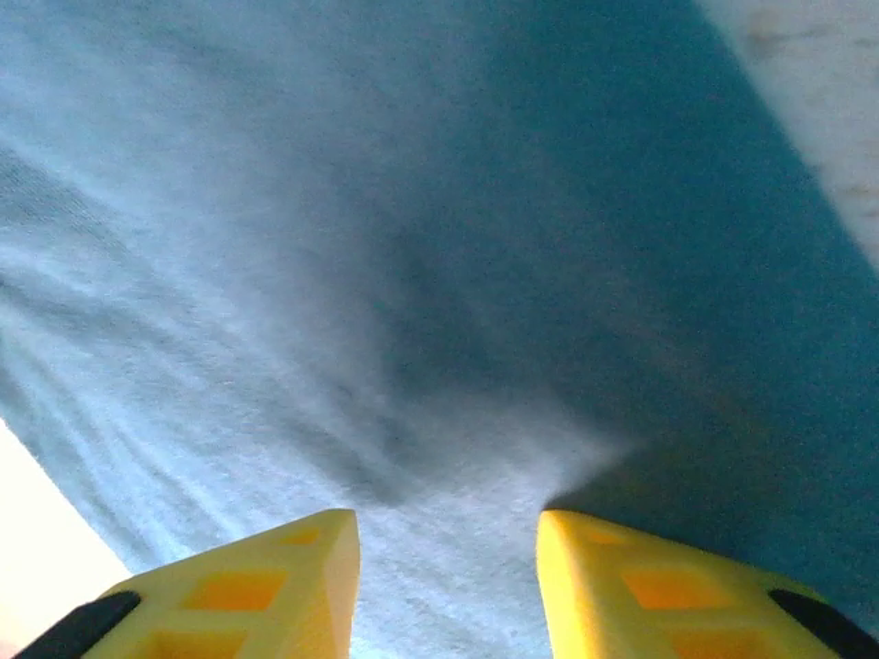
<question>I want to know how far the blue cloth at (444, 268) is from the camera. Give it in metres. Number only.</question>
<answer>0.079</answer>
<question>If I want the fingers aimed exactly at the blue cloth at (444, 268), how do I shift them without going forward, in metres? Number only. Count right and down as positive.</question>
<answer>[-0.001, -0.046]</answer>
